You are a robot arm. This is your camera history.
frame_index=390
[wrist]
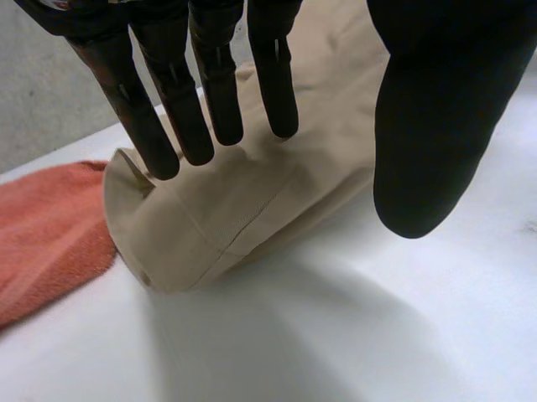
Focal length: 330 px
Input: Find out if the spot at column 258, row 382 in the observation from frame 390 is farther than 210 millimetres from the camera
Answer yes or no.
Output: no
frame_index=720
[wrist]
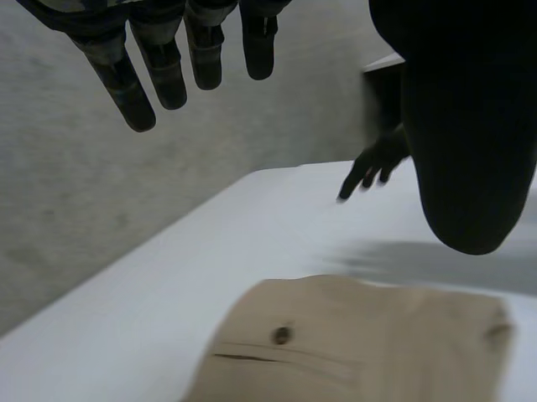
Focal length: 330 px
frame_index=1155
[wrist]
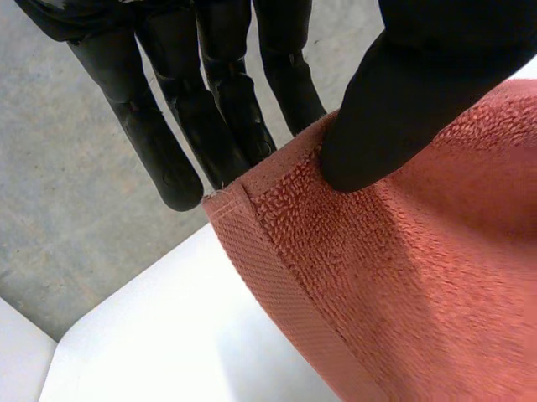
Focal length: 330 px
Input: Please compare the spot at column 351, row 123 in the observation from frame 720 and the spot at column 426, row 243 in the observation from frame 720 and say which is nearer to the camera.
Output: the spot at column 426, row 243 in the observation from frame 720
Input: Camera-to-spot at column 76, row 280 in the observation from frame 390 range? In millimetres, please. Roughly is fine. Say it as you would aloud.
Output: two hundred millimetres
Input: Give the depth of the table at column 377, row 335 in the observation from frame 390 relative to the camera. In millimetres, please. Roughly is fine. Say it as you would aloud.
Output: one hundred thirty-seven millimetres
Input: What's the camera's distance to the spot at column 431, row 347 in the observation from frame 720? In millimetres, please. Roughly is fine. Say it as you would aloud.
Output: two hundred seventy-nine millimetres
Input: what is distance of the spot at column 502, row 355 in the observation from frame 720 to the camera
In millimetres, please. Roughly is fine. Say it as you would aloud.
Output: two hundred sixty-four millimetres
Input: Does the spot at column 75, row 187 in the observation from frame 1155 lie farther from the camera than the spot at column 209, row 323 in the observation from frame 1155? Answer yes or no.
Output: yes
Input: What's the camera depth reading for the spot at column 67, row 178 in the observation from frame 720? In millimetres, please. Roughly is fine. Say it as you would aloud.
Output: six hundred nineteen millimetres
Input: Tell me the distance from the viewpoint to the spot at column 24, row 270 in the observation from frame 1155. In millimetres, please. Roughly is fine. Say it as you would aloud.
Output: five hundred thirty millimetres
